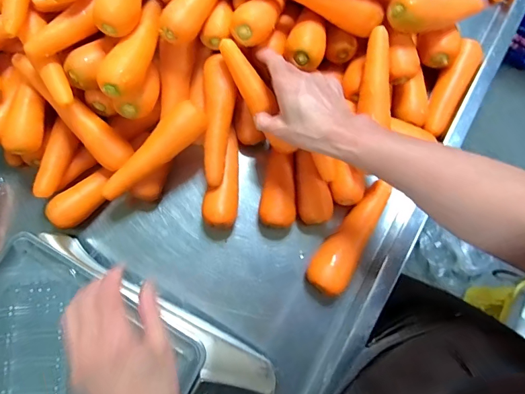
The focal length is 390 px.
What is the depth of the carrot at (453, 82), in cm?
53.6
